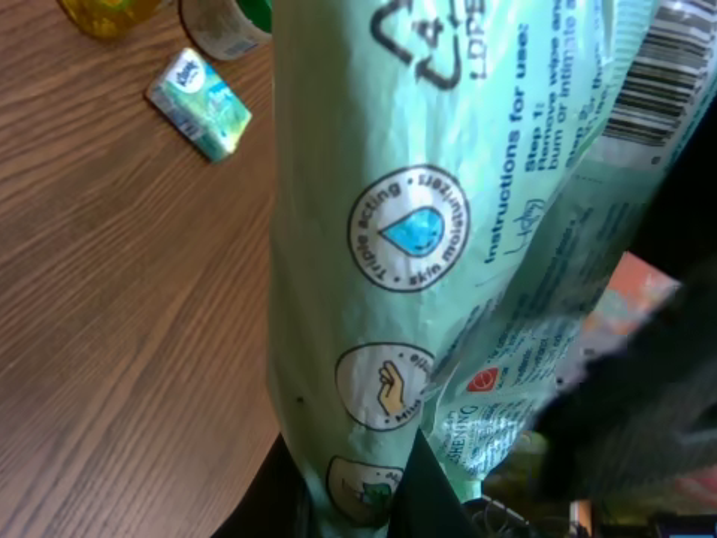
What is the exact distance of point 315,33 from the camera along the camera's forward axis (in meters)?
0.044

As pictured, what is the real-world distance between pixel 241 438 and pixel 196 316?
10.5cm

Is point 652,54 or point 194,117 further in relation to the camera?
point 194,117

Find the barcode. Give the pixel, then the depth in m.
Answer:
(677, 75), 0.068 m

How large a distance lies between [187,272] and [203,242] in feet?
0.101

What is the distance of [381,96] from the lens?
4.4cm

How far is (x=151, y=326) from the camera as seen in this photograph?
0.332 metres

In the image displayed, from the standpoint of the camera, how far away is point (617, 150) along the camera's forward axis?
0.238ft

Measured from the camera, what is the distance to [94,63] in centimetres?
32.7

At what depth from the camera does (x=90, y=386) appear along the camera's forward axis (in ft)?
0.952

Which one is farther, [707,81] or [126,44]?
[126,44]

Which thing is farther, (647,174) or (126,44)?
(126,44)

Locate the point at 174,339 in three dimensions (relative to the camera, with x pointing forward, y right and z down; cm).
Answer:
(34.6, -13.4, 5.1)

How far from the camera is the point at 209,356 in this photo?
0.370 meters

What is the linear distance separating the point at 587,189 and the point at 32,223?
30.4cm

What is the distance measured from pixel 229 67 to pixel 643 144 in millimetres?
433

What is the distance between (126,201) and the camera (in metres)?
0.331

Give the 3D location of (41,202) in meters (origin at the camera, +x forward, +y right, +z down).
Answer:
(0.282, -0.190, -0.040)
